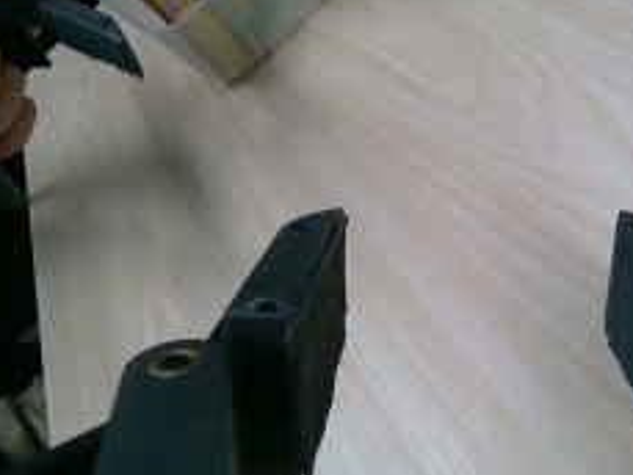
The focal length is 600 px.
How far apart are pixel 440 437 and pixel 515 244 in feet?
0.209

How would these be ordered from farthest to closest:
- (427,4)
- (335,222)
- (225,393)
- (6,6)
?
(427,4) > (6,6) > (335,222) > (225,393)

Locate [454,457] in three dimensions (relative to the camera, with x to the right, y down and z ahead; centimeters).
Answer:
(3.9, 6.1, 16.6)

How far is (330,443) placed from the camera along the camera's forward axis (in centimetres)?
19.4

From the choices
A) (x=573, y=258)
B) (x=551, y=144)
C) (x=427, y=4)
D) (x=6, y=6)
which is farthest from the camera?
(x=427, y=4)

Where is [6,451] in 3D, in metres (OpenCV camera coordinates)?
(-0.195, 0.137, 0.430)

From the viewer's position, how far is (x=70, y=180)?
1.398 feet

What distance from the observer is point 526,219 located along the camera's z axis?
189mm

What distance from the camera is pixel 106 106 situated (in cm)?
46.1

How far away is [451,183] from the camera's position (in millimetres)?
217

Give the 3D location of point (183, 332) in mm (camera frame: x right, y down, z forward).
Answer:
(-54, 40, 270)

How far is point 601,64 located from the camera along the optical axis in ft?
0.658

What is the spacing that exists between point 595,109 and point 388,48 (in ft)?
0.394

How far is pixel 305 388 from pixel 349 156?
193mm

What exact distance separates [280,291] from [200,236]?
0.227 m

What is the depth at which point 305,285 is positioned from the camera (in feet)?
0.260

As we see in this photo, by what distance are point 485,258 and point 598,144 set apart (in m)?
0.053

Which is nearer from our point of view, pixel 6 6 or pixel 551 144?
pixel 551 144

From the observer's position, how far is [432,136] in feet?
0.772

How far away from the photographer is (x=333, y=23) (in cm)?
32.9

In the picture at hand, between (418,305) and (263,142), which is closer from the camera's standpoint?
(418,305)

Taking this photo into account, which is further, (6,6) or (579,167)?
(6,6)

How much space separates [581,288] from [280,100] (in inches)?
7.92
